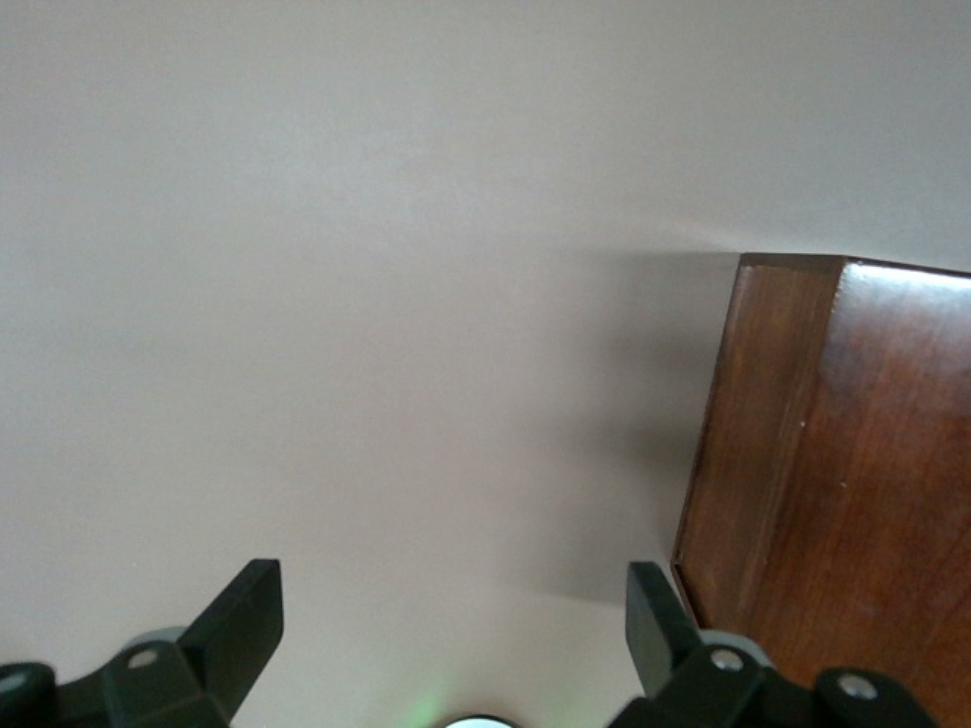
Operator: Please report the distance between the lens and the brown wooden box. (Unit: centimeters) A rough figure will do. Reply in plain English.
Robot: Somewhere near 41 centimetres.
